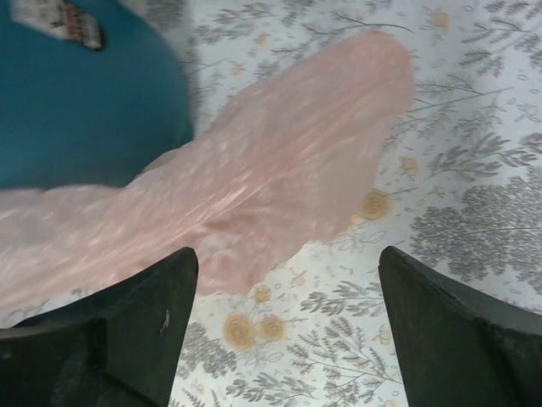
how much distance between gripper fingers and the trash bin near (x=36, y=110)

Approx. 0.204 meters.

fingertips to the small sticker near (x=57, y=20), forward component along the gripper's pointing direction only?

Approx. 0.166 meters.

Is the small sticker near (x=57, y=20) found on the right side of the jaws from the camera's view? (yes/no)

No.

